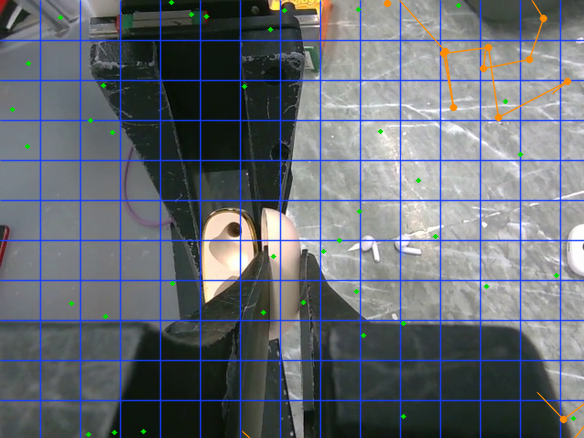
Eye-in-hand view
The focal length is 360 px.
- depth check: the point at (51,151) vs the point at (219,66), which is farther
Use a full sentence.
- Of the point at (51,151) and the point at (219,66), the one sitting further away is the point at (51,151).
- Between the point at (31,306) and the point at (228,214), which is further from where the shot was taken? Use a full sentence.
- Out of the point at (228,214) and the point at (31,306), the one further from the camera is the point at (31,306).
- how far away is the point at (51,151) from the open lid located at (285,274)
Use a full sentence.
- The open lid located at (285,274) and the point at (51,151) sit about 59.7 centimetres from each other.
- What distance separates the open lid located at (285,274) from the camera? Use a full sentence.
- The open lid located at (285,274) is at a depth of 13.7 centimetres.
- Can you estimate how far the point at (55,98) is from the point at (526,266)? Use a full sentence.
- The vector from the point at (526,266) to the point at (55,98) has a length of 73.5 centimetres.
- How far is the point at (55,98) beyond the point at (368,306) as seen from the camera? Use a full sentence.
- The depth of the point at (55,98) exceeds that of the point at (368,306) by 20.0 centimetres.
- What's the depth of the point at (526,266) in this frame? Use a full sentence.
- The z-distance from the camera to the point at (526,266) is 37.5 centimetres.
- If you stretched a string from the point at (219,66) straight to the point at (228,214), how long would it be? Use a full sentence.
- As the crow flies, the point at (219,66) to the point at (228,214) is 5.8 centimetres.
